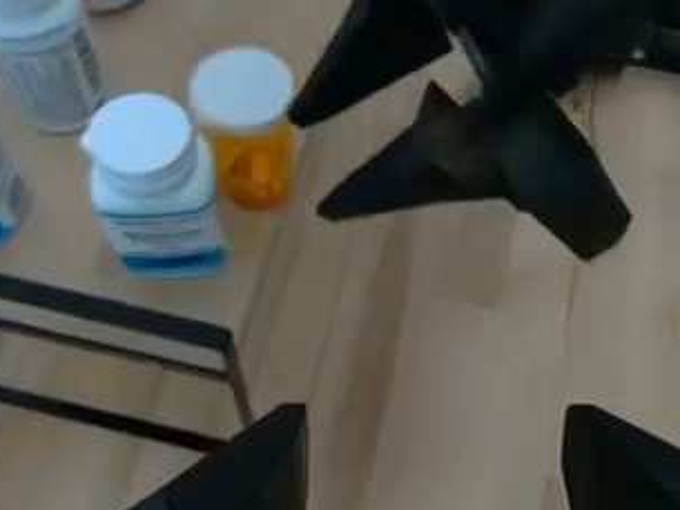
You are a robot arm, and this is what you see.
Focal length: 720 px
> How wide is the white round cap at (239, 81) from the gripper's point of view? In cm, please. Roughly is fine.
4 cm
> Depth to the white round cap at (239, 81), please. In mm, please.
311 mm
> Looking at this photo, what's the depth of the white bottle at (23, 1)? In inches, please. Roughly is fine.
12 in
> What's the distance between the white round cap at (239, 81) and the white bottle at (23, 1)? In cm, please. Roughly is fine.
10 cm
